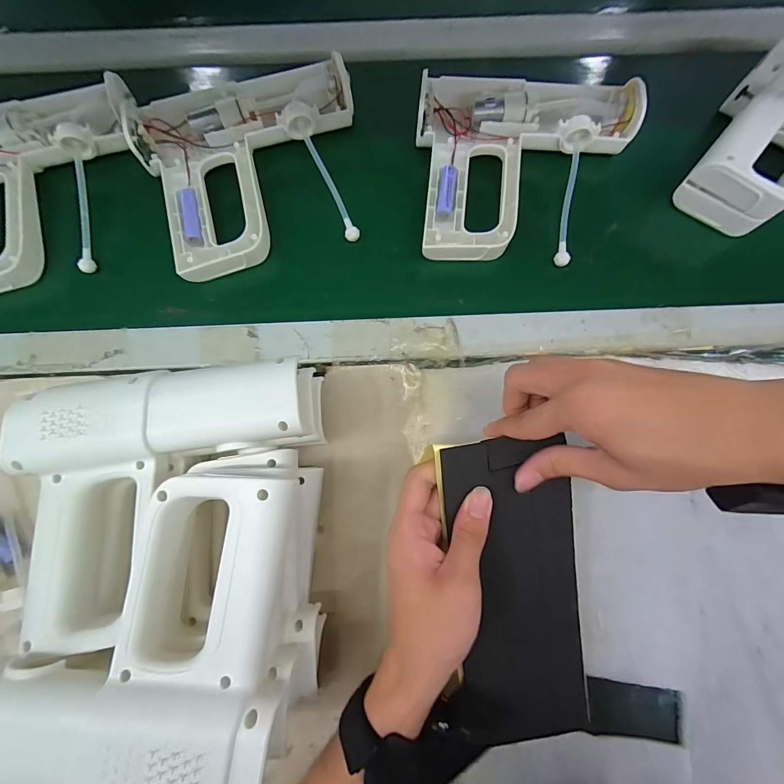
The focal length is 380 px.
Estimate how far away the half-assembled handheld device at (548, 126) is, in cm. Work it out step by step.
Edge pixels: (417, 118), (644, 118)
Actual size: about 22.0 cm
Size in the image = 644 - 417 = 227 px
Depth = focal length * actual size / size in the image = 380 * 22.0 / 227 = 36.8 cm
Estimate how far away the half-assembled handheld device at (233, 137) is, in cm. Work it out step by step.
Edge pixels: (109, 95), (351, 95)
Actual size: about 23.3 cm
Size in the image = 351 - 109 = 242 px
Depth = focal length * actual size / size in the image = 380 * 23.3 / 242 = 36.6 cm
